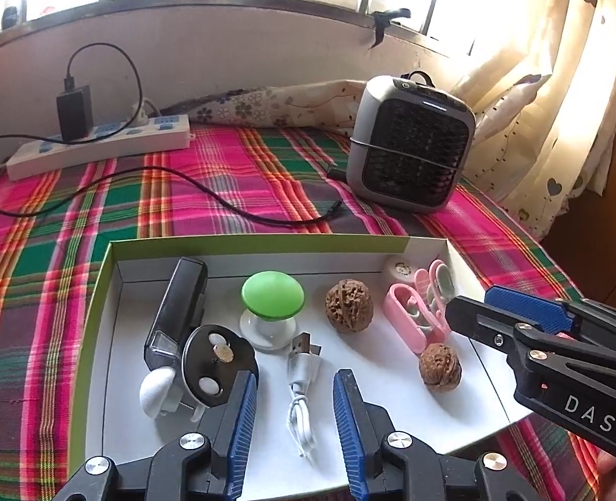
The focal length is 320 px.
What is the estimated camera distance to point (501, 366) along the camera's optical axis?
0.17 metres

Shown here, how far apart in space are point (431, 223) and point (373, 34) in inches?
15.00

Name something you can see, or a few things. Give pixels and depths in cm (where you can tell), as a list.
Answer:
- white USB cable [301, 392]
- green mushroom-shaped knob [272, 294]: 16.4 cm
- black charger [75, 113]: 29.0 cm
- black disc [218, 360]: 14.0 cm
- trailing black cable [240, 211]

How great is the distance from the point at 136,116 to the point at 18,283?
26.7 cm

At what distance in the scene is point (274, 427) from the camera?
13.6 centimetres

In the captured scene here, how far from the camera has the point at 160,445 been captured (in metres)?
0.12

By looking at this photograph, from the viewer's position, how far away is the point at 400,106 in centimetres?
26.5

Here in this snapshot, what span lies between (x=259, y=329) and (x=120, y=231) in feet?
0.48

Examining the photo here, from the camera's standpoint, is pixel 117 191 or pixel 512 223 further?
pixel 512 223

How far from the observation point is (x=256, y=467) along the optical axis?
11.9 centimetres

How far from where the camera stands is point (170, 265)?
18.7cm

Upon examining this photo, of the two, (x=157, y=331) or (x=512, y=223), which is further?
(x=512, y=223)

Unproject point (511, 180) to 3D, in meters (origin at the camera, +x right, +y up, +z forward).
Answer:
(0.484, 0.185, 0.646)

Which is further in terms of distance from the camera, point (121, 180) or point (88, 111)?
point (88, 111)

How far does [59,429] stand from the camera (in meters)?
0.11

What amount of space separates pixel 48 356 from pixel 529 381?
0.768 ft

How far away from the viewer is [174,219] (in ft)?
0.80

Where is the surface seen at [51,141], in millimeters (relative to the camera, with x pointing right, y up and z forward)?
(-329, 160, 304)
